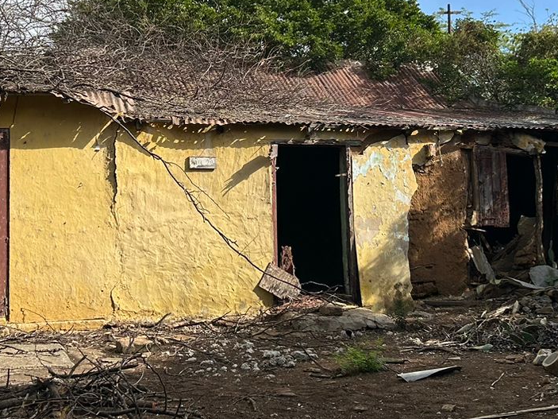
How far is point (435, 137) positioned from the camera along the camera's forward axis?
12.7m

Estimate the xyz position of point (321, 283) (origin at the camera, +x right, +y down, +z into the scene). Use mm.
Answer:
(584, 1018, 11889)

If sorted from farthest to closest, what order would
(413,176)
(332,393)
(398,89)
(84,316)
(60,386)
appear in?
(398,89) > (413,176) > (84,316) > (332,393) > (60,386)

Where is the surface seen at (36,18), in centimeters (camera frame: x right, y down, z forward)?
(-342, -268, 1111)

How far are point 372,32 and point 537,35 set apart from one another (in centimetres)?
501

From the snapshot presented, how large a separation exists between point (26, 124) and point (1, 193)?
905 mm

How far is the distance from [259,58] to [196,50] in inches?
168

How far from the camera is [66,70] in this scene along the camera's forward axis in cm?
1038

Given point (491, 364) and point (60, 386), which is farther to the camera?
point (491, 364)

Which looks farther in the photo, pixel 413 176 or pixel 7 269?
pixel 413 176

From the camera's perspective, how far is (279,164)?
15.6 m

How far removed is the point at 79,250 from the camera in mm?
10230

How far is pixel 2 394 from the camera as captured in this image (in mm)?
6251

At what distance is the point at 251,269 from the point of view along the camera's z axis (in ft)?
36.9

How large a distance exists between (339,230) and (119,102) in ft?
18.7

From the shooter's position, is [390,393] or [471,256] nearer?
[390,393]

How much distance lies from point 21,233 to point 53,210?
0.47 m

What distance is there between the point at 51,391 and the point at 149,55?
794 cm

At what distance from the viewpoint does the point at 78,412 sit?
19.1ft

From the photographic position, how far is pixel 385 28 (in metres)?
24.9

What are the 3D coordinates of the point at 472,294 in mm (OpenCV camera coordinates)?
(2872, 1235, 12862)

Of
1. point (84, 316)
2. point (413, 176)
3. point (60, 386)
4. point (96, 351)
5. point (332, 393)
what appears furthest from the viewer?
point (413, 176)

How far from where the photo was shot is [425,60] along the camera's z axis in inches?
966
